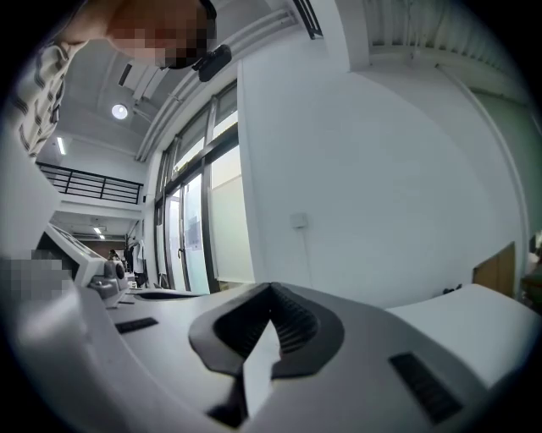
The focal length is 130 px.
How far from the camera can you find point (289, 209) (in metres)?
0.759

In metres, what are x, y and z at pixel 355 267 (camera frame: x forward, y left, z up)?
(0.556, -0.418, -0.254)

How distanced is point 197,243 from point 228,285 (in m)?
0.741

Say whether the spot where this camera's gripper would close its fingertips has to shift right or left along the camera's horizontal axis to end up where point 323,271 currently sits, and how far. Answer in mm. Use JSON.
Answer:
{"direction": "right", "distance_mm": 279}

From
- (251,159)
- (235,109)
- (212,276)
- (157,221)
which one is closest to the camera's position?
(251,159)

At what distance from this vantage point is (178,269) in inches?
78.36

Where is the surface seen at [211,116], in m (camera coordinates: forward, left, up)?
(1.887, 1.140, 1.895)

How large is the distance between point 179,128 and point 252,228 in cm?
396.8

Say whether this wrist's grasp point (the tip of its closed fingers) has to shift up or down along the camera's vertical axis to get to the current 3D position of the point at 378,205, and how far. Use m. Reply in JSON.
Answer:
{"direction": "up", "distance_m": 0.111}

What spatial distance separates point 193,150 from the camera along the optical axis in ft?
6.936

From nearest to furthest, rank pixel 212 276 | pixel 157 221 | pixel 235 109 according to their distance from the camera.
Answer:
pixel 212 276 → pixel 235 109 → pixel 157 221

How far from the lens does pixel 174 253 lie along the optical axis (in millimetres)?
2107

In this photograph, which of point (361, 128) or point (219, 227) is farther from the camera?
point (219, 227)

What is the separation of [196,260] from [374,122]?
238.1cm

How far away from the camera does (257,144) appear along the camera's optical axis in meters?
0.929

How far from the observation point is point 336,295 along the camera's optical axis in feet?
1.903

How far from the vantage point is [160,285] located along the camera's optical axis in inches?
91.76

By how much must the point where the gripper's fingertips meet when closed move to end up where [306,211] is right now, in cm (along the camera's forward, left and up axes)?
(60.2, -20.3, 8.9)

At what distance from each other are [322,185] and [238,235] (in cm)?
100.7

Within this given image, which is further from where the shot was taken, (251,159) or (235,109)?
(235,109)

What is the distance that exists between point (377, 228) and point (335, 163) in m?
0.413

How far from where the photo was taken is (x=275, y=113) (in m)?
0.879

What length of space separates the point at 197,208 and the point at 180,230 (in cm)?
58.0

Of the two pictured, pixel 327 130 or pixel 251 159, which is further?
pixel 251 159

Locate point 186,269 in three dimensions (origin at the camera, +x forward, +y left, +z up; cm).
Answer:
(178.9, 140.7, -85.6)

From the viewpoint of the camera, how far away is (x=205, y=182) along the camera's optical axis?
5.435 ft

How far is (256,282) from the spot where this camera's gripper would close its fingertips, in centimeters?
79.8
